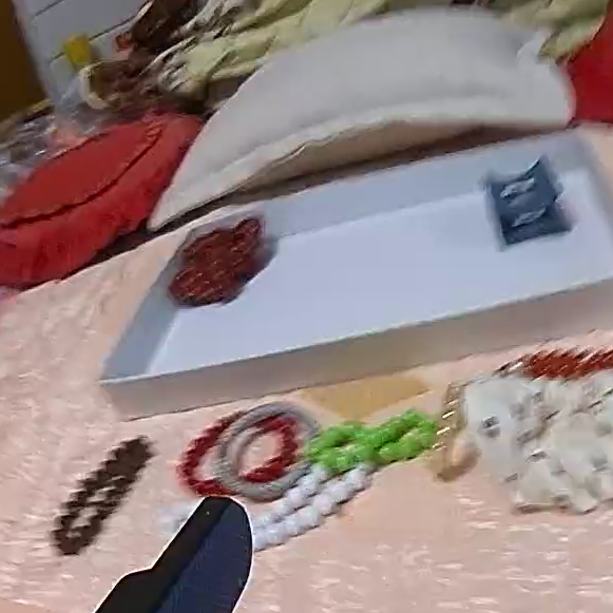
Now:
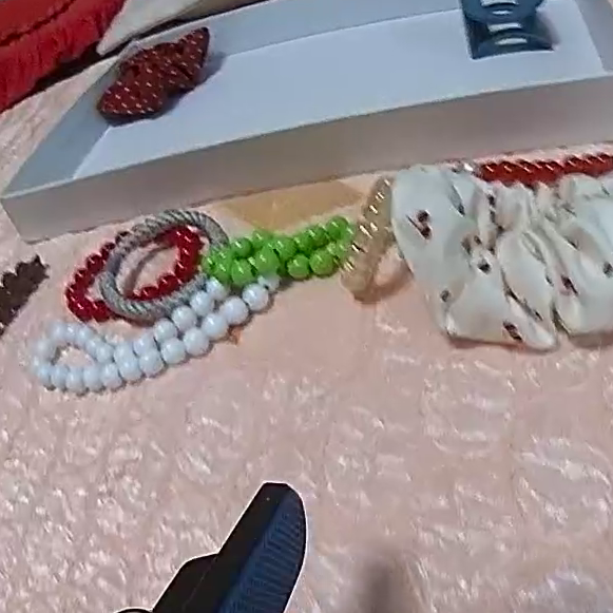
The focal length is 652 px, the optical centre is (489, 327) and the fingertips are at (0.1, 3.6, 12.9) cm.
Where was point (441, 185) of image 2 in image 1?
[501, 396]
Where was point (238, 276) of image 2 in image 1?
[340, 463]
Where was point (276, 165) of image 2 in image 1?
[350, 362]
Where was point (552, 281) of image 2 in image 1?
[590, 462]
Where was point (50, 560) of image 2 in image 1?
out of view
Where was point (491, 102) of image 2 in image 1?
[525, 306]
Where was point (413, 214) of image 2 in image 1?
[482, 420]
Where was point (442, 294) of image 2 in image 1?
[509, 477]
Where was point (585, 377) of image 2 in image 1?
out of view
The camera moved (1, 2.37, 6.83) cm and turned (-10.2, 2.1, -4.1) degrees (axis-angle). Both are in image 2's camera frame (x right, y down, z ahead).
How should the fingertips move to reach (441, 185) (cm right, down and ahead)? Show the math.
Match in image 1: (501, 396)
Lens distortion: small
With the camera's turn undone = (501, 396) rotated by (10.2, -2.1, 4.1) degrees = (476, 279)
Shift in y = 279 − 185 = 94 px
Pixels from centre = 279 − 327 = -48 px
Depth = (focal length × move down − pixels from centre × move ahead) ÷ shift = (652 × 2.37 − (-48) × 6.83) ÷ 94 = (1545.24 − (-327.84)) ÷ 94 = 1873.08 ÷ 94 = 19.9 cm
Right of the camera = (x − centre x) × depth ÷ focal length = (441 − 489) × 19.9 ÷ 652 = -1.5 cm
Down from the camera = (y − centre y) × depth ÷ focal length = (185 − 327) × 19.9 ÷ 652 = -4.3 cm
Offset = (right, down, depth) − fingertips = (-1.5, -4.3, 19.9) − (0.1, 3.6, 12.9) = (-1.6, -7.9, 7.0) cm
Would closing now pinch that exact spot? no
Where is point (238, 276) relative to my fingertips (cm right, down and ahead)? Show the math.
Match in image 1: (340, 463)
Lens distortion: too large to triangulate
Depth ≈ 22.4 cm
Right of the camera ≈ -9.1 cm
Down from the camera ≈ -1.8 cm
Offset = (right, down, depth) − fingertips = (-9.1, -1.8, 22.4) − (0.1, 3.6, 12.9) = (-9.2, -5.4, 9.5) cm
Would closing now pinch that exact spot? no
